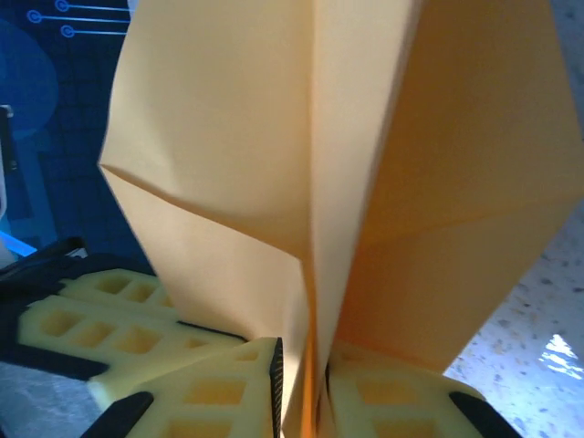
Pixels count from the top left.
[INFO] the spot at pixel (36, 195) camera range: 55.7 centimeters.
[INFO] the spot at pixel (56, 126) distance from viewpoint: 55.5 centimeters.
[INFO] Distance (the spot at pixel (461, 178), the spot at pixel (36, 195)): 64.8 centimeters.
